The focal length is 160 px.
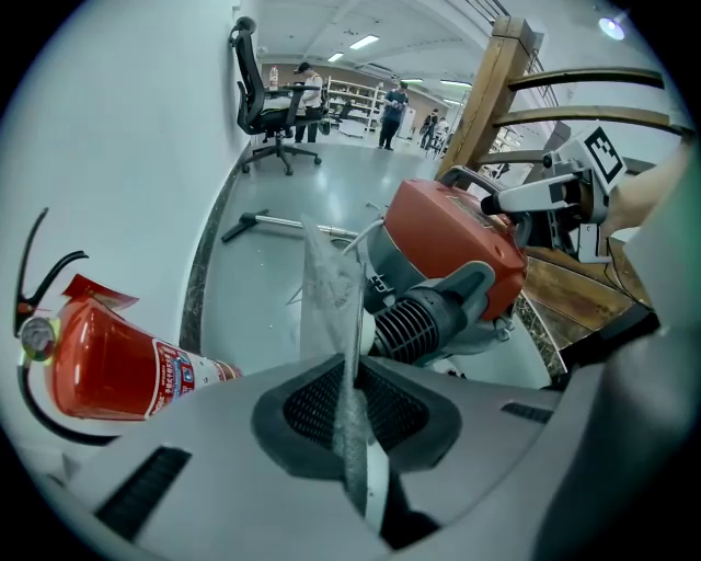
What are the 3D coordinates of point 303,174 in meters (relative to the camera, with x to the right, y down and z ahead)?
(-0.357, -0.796, 1.130)

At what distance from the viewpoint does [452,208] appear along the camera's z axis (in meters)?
0.15

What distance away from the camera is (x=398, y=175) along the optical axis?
1496mm

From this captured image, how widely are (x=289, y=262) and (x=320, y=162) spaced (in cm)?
122.5

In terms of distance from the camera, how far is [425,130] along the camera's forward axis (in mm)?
3247

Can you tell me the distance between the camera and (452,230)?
0.437 feet

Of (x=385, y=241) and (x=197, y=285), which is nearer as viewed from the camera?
(x=385, y=241)

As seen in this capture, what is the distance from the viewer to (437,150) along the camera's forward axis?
341.9 cm

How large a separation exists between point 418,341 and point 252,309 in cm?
51.2

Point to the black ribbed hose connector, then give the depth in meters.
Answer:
[411, 330], 0.118 meters

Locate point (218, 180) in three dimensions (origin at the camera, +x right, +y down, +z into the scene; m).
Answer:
(-0.711, -0.527, 0.673)

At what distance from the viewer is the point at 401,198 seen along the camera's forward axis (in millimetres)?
178

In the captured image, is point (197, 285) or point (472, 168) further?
point (472, 168)

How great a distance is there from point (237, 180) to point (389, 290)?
1376 mm

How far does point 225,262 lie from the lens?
0.55 metres

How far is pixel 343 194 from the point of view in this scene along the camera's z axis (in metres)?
1.02

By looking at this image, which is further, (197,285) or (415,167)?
(415,167)

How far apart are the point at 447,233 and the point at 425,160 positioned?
3.41 m
